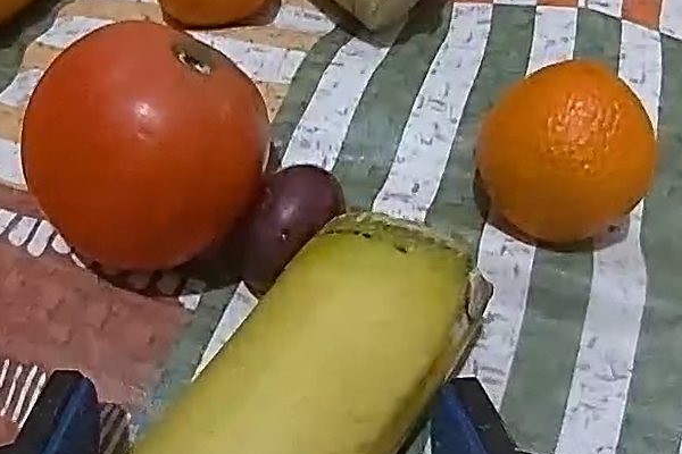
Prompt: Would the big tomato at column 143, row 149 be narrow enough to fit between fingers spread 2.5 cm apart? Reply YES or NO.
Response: NO

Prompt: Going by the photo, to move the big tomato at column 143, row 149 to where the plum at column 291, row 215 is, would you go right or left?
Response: right

